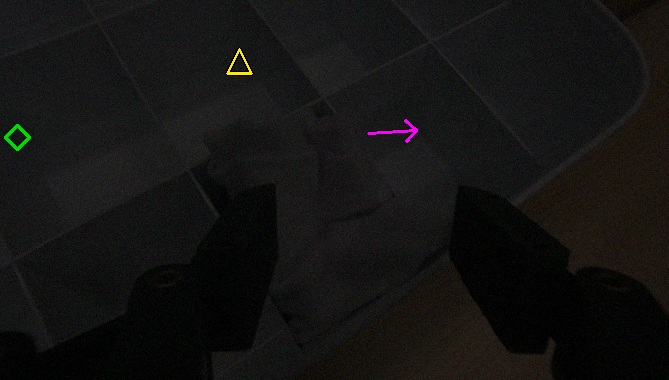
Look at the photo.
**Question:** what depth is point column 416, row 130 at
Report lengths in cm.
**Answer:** 27.3 cm

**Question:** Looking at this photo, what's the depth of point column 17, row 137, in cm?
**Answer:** 22.0 cm

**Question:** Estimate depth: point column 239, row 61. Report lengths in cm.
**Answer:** 27.5 cm

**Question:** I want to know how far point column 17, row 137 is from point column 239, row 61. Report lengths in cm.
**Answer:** 14.9 cm

